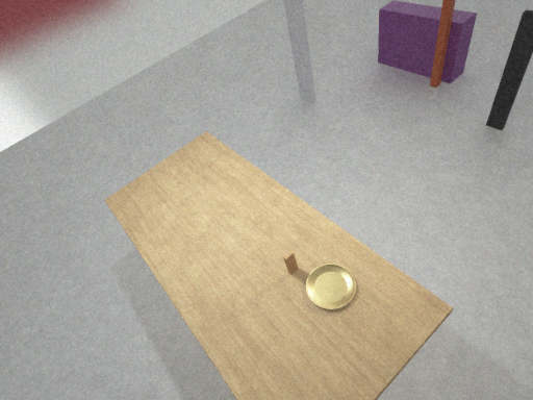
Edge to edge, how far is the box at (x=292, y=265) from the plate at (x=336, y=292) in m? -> 0.048
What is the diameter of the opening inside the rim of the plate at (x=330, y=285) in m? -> 0.148
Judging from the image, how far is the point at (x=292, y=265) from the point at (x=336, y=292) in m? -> 0.164
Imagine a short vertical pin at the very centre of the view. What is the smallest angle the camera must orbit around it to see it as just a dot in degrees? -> 42
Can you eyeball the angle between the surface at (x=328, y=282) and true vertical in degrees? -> 90
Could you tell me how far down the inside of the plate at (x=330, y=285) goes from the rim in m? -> 0.010
